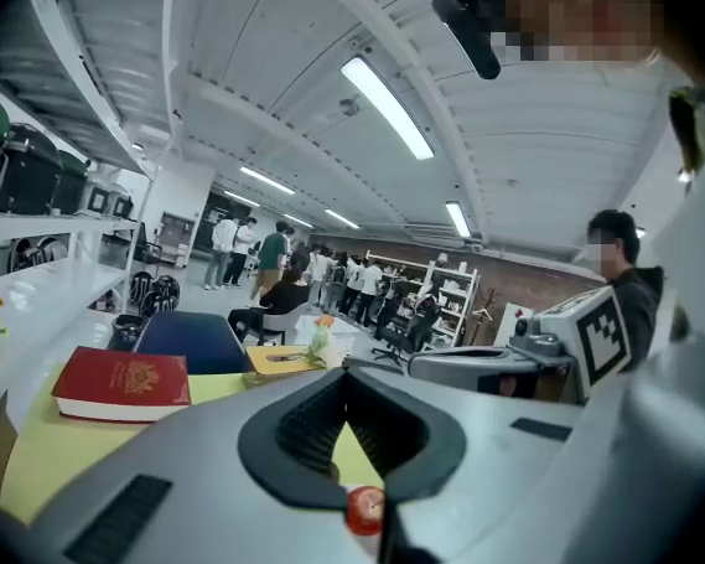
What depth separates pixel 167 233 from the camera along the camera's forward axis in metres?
3.202

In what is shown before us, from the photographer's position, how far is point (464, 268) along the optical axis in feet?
11.634

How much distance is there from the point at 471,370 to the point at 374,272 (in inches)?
168.63

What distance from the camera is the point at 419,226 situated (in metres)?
4.138

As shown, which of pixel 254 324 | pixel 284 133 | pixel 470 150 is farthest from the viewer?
pixel 284 133

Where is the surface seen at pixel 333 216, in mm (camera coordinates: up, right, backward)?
(1818, -502, -4964)

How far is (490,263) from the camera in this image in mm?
3576

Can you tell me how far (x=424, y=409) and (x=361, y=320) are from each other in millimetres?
4438

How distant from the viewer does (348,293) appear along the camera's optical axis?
457.9cm

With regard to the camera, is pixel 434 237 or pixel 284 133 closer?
pixel 284 133

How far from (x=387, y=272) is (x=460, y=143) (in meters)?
3.540

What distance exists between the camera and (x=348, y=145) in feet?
7.536

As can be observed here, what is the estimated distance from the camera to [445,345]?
3.531m

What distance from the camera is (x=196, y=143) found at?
251.0cm

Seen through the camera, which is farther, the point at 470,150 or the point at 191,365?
the point at 470,150

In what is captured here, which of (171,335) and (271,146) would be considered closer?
(171,335)

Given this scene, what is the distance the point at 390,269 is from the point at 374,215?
1.467 m

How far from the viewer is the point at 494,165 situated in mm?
1701

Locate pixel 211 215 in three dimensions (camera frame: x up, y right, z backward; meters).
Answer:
(1.912, -4.020, -4.341)

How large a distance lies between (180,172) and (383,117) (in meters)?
4.747

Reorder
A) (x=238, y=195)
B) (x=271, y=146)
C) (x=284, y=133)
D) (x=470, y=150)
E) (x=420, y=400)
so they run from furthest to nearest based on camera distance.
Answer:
(x=238, y=195)
(x=271, y=146)
(x=284, y=133)
(x=470, y=150)
(x=420, y=400)

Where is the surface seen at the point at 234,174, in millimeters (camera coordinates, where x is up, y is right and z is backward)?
(2803, -3022, -3897)

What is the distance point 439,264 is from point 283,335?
350.2cm
